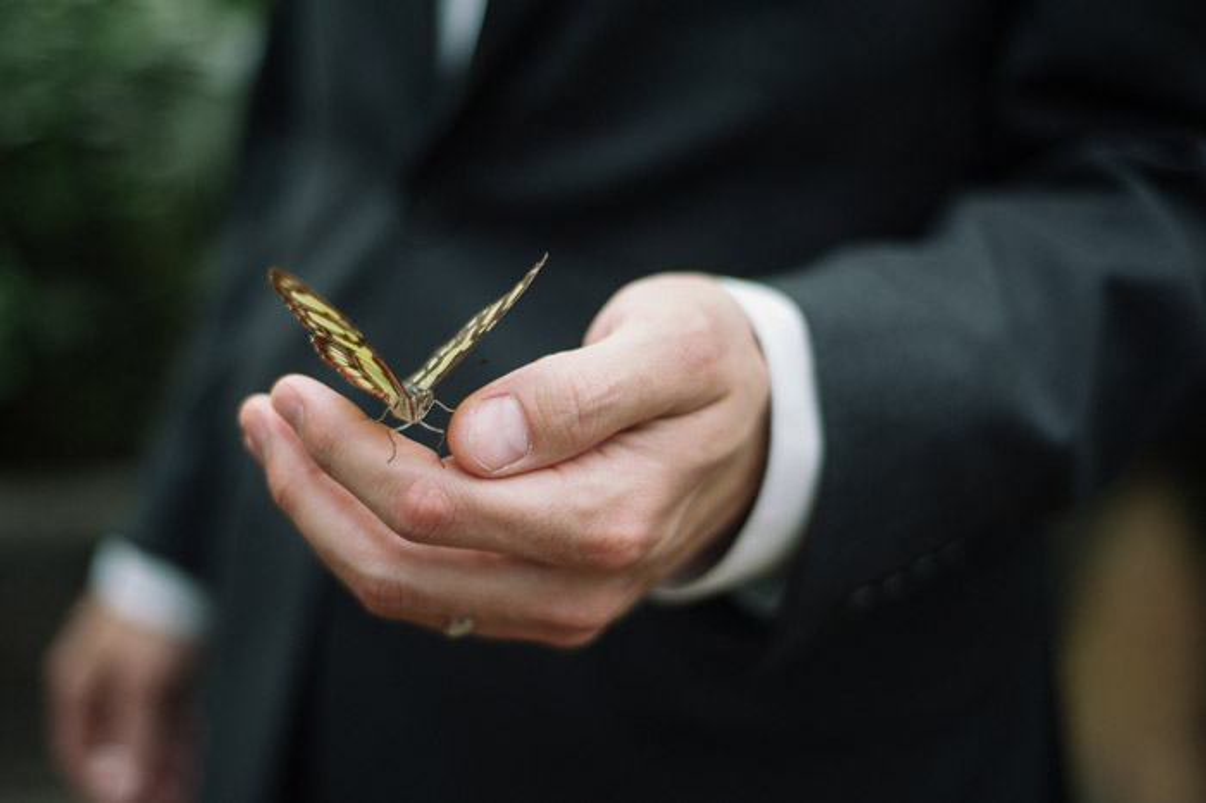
Is the spot at pixel x=607, y=590 nearer the camera than the spot at pixel x=982, y=507, or is it the reverse?
=> The spot at pixel x=607, y=590.
How far from the camera would you say the white shirt cuff at x=783, y=459 is (centimetres)? Spell it out.
=> Thirty-one centimetres.
Give the depth of the butterfly wing at x=467, y=336 relative to the camera. I need it in centimetres. Spell it out.
=> Twenty-eight centimetres.
